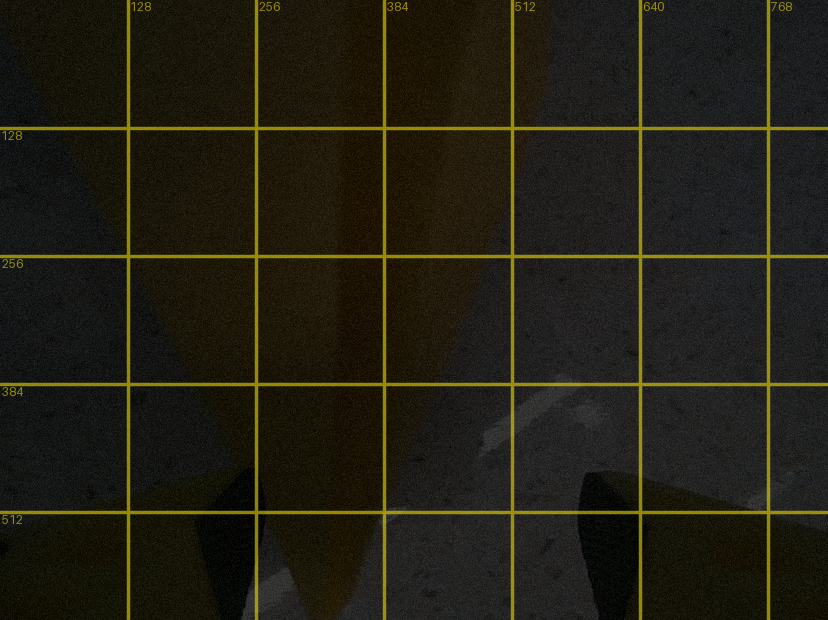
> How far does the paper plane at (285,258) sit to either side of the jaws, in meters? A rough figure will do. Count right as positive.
-0.03
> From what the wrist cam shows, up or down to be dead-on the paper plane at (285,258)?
up
